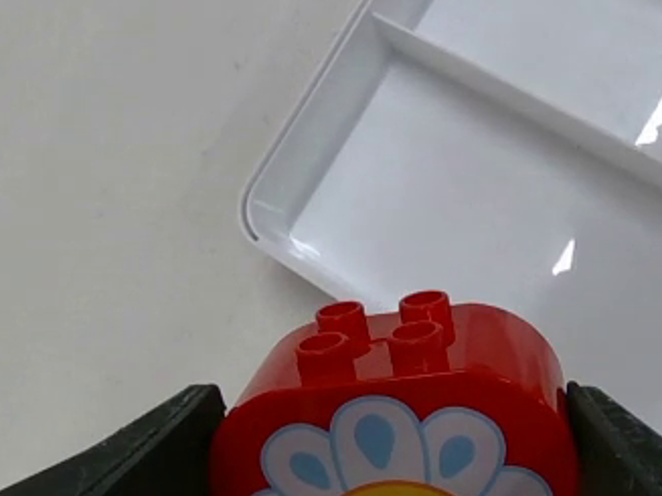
The 3D distance between the white tray at (x=298, y=185) and the point at (x=405, y=86) comes to six centimetres.
Looking through the camera, the white tray at (x=298, y=185) is about thirty-six centimetres away.
Between the point at (x=592, y=130) and the point at (x=142, y=116), the one closer to the camera is the point at (x=592, y=130).
From where the picture was taken, the point at (x=213, y=223) is about thirty-nine centimetres away.
The point at (x=229, y=211) is at a depth of thirty-eight centimetres.
From the lens, the point at (x=169, y=486) is about twelve centimetres away.
The camera sees the point at (x=122, y=243) at a depth of forty centimetres.
The point at (x=405, y=86) appears at a camera distance of thirty-six centimetres.
